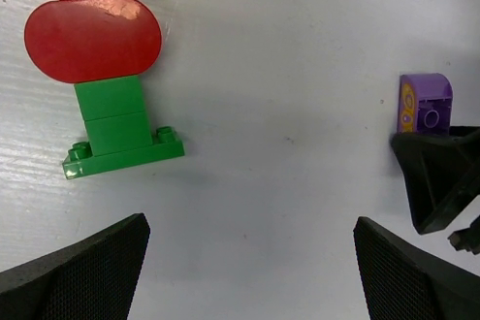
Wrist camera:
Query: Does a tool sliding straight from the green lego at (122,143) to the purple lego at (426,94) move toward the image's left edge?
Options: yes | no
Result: no
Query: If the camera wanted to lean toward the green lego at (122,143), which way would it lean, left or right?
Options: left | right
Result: left
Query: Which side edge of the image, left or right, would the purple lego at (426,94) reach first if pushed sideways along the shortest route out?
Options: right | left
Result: right
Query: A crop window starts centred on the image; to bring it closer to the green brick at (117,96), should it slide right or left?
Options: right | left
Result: left
